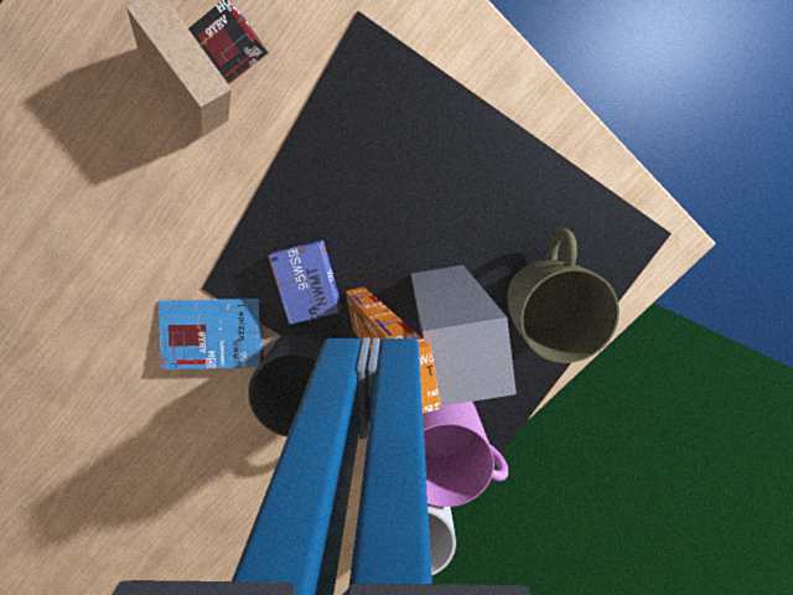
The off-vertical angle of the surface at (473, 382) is 90 degrees.
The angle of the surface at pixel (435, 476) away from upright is 1 degree.
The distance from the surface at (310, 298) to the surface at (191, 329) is 14.2 centimetres.
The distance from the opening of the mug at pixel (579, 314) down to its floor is 7.9 centimetres.
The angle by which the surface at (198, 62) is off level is 26 degrees.
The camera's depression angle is 76 degrees.
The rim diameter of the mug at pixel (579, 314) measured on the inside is 8.6 centimetres.
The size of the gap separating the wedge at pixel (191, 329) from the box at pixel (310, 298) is 3.2 centimetres.
